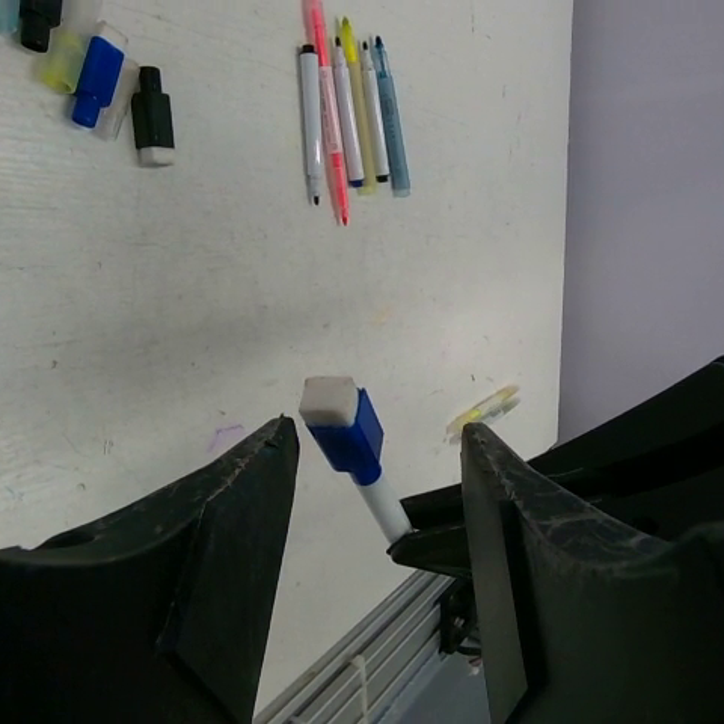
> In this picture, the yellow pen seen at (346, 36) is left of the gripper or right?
left
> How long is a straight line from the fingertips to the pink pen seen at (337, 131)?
26.7 centimetres
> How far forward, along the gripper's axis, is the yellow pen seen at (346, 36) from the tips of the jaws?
30.4 centimetres
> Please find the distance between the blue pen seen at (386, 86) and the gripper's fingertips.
32.4 centimetres
